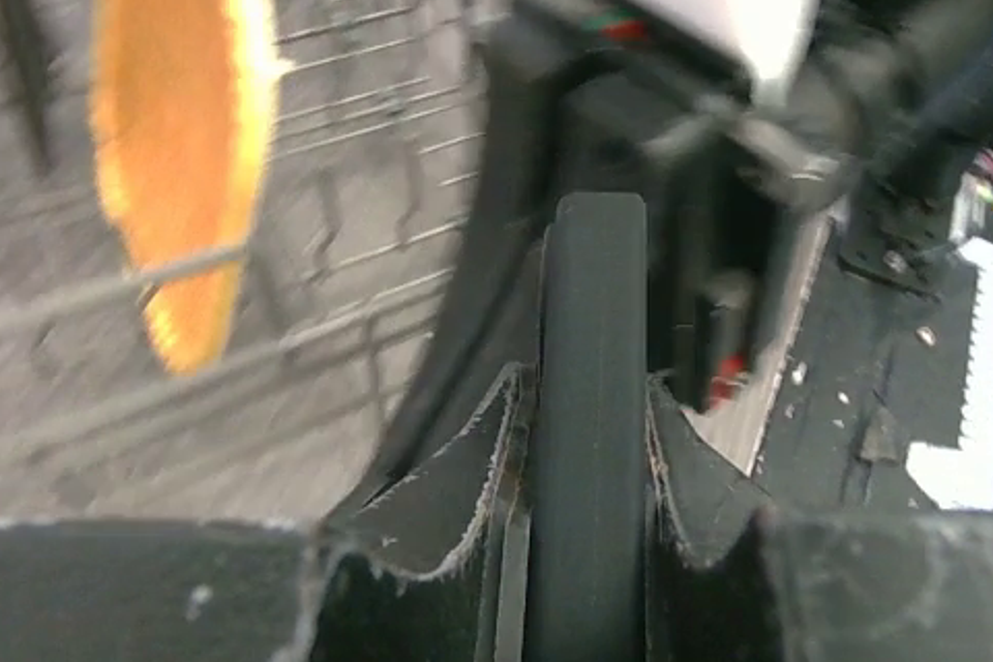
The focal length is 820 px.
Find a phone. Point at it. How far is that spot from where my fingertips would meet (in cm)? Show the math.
Where the fingertips would meet: pixel (577, 381), depth ≈ 14.9 cm
Phone: pixel (590, 402), depth ≈ 9.5 cm
Forward = object depth - fingertip depth = 9.5 - 14.9 = -5.4 cm
Right of the fingertips ≈ 0.3 cm
Down from the fingertips ≈ -0.4 cm
Total distance = sqrt(forward^2 + right^2 + down^2) = sqrt((-5.4)^2 + 0.3^2 + (-0.4)^2) = 5.4 cm
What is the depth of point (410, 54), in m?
0.572
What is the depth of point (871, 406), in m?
0.460
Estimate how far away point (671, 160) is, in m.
0.135
